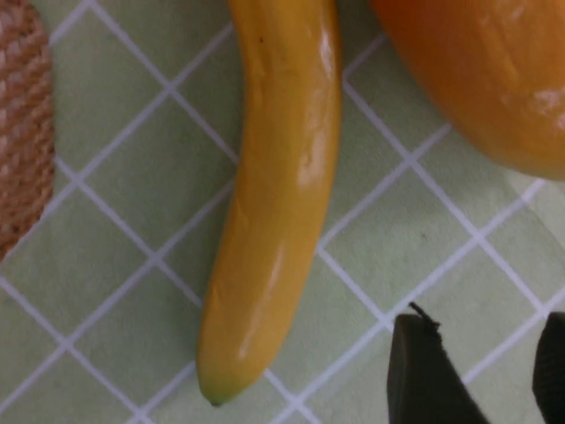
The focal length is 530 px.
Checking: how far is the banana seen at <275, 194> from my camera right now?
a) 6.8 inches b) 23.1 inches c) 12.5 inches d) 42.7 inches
a) 6.8 inches
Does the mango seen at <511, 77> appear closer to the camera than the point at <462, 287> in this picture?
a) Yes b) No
a) Yes
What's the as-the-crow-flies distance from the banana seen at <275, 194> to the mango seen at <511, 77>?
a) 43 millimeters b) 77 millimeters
b) 77 millimeters
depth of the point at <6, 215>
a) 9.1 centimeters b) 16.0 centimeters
b) 16.0 centimeters
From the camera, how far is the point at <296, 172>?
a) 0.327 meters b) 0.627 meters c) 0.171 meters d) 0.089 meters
c) 0.171 meters
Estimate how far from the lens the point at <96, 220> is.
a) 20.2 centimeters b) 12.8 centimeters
a) 20.2 centimeters
